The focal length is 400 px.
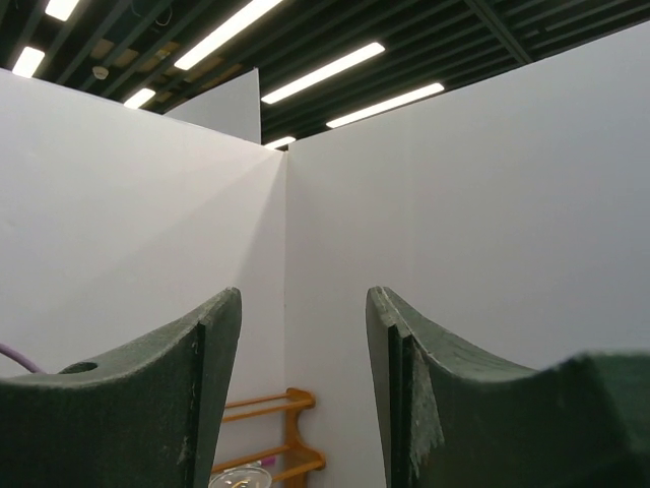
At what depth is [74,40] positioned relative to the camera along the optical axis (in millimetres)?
2541

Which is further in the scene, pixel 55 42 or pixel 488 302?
pixel 55 42

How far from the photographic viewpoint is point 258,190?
1.057 meters

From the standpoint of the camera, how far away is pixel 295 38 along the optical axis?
8.242 ft

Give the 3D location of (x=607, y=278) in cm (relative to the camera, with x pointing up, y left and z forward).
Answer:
(-4.6, -43.3, 60.6)

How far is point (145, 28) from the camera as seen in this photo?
2446 mm

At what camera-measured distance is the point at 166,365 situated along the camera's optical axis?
0.077m

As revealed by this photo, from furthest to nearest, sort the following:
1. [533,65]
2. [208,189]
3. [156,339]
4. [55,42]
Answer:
[55,42], [208,189], [533,65], [156,339]

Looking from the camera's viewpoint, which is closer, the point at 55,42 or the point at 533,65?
the point at 533,65

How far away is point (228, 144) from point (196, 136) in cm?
8.4

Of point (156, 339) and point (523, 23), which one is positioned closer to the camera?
point (156, 339)

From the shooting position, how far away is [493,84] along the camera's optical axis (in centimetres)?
75.3

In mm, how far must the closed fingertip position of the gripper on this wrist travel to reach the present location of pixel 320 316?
872

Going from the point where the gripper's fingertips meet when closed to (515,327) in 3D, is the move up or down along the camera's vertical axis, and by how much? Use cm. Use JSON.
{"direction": "down", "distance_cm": 12.3}

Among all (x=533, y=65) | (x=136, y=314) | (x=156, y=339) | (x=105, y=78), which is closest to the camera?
(x=156, y=339)

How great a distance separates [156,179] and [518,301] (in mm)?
769

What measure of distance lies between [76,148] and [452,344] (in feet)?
2.879

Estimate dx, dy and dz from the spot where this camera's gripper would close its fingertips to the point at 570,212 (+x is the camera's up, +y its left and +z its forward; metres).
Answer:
(0.073, -0.407, 0.496)

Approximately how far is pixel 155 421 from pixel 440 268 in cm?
77.0

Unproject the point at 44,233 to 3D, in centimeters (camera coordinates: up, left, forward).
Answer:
(2.6, 51.4, 72.2)

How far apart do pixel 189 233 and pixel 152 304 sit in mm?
177

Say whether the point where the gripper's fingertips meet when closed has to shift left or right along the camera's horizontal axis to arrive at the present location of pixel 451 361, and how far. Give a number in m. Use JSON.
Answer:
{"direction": "right", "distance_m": 0.032}

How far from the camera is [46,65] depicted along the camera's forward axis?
2801mm

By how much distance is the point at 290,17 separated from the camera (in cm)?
231.1

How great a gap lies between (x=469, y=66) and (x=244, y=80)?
6.696 feet

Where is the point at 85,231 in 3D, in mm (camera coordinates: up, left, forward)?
(32, 466, 770)

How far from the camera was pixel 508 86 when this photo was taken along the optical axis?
0.733m
